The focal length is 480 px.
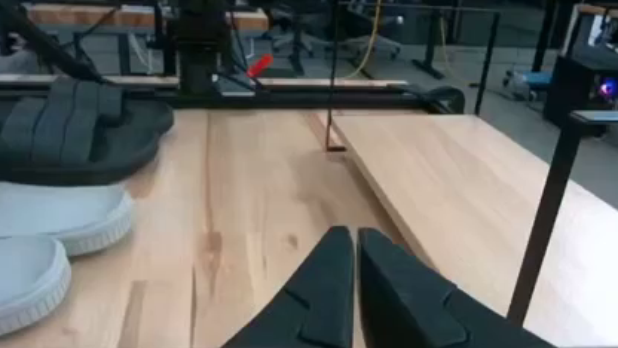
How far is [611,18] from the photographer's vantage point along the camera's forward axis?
3.50 m

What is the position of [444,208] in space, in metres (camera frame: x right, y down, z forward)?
(0.112, 0.029, 0.399)

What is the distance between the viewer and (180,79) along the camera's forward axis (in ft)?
2.39

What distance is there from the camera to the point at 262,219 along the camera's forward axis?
450mm

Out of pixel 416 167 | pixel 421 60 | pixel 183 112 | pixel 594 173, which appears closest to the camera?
pixel 416 167

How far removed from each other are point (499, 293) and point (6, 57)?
6.104 feet

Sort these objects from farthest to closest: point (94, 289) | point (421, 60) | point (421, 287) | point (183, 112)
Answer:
1. point (421, 60)
2. point (183, 112)
3. point (94, 289)
4. point (421, 287)

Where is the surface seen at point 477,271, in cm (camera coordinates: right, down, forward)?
(11.3, 6.5, 32.3)

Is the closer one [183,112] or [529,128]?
[183,112]

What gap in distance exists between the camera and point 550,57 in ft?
15.20

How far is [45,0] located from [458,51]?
460.0 centimetres

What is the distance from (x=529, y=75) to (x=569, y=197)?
420.9 centimetres

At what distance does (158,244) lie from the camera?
40.2cm

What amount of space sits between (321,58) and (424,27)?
114.9 cm

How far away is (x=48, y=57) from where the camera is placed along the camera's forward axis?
661 millimetres

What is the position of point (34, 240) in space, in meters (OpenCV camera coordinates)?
(-0.193, 0.047, 0.344)

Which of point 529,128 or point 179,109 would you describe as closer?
point 179,109

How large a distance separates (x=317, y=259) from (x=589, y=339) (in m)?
0.25

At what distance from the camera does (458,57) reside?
518.6cm

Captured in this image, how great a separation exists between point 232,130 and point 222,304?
13.88 inches

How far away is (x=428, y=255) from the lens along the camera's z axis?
0.34 meters

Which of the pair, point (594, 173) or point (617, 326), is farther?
point (594, 173)

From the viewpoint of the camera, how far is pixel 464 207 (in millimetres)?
403
